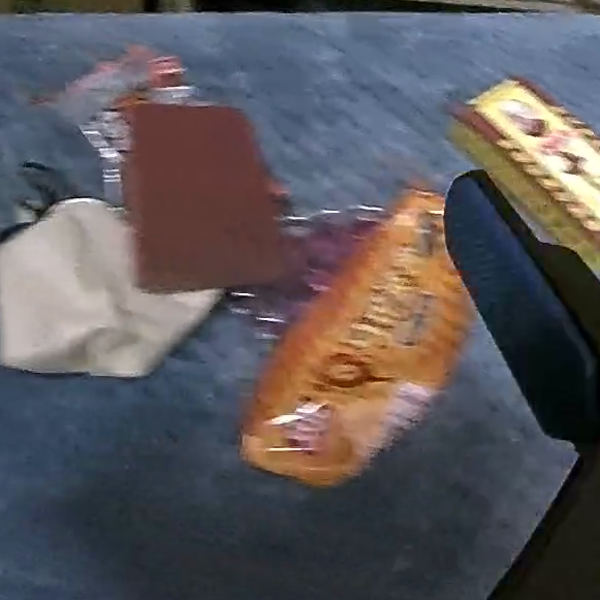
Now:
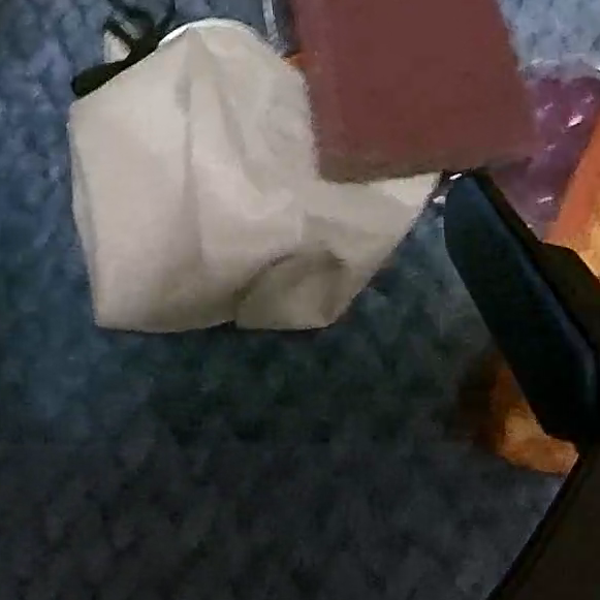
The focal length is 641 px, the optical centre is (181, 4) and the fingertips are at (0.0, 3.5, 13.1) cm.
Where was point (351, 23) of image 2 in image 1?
[155, 200]
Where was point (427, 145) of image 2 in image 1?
[203, 272]
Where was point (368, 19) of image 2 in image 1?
[166, 197]
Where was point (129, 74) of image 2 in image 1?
[30, 230]
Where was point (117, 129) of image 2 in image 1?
[20, 263]
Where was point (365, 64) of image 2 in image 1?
[163, 224]
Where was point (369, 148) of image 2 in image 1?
[164, 273]
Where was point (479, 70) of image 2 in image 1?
[243, 226]
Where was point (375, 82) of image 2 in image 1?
[169, 234]
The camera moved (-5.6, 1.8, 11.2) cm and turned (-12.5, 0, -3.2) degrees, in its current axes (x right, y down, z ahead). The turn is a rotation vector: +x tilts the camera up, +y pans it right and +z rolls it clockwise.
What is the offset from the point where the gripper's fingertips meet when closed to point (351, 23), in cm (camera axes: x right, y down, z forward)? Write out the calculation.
In image 1: (155, 200)
Lens distortion: small
Without the rotation = (155, 200) rotated by (12.5, 0, 3.2) degrees = (149, 53)
Parallax in x = 149 - 351 = -202 px
Pixels from centre = 149 - 181 = -32 px
Depth = (focal length × move right - pixels from centre × move ahead) / parallax = (641 × (-5.6) - (-32) × 11.2) / (-202) = (-3589.6 - (-358.4)) / (-202) = -3231.2 / (-202) = 16.0 cm
Right of the camera ≈ 4.4 cm
Down from the camera ≈ 0.5 cm
Offset = (right, down, depth) - fingertips = (4.4, 0.5, 16.0) - (0.0, 3.5, 13.1) = (4.4, -3.0, 2.9) cm
Between the fingers? no
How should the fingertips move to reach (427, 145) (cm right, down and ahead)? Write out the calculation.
In image 1: (203, 272)
Lens distortion: too large to triangulate
Estimated depth ≈ 14.2 cm
Right of the camera ≈ 5.8 cm
Down from the camera ≈ 3.4 cm
Offset = (right, down, depth) - fingertips = (5.8, 3.4, 14.2) - (0.0, 3.5, 13.1) = (5.8, -0.1, 1.1) cm
Between the fingers? no
